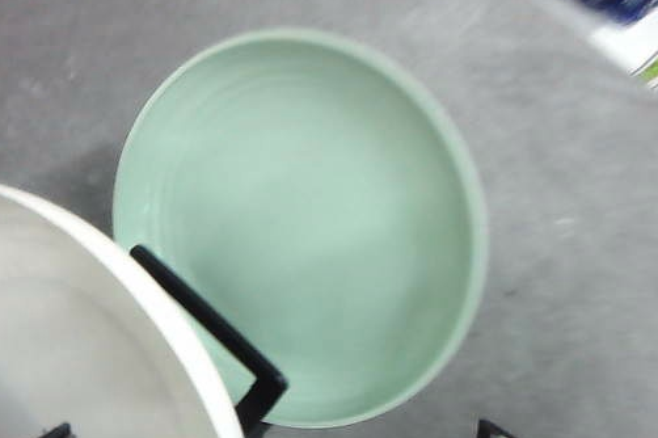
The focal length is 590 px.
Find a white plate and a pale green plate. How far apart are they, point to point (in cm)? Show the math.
White plate: at (4, 324), depth ≈ 25.9 cm
Pale green plate: at (295, 176), depth ≈ 32.5 cm
Difference in the image plane ≈ 15.0 cm
Depth difference = 32.5 − 25.9 = 6.6 cm
Total distance = √(difference in the image plane² + depth difference²) = √(15.0² + 6.6²) = 16.4 cm
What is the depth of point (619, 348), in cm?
51.2
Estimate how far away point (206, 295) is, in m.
0.358
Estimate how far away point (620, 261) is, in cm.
55.0
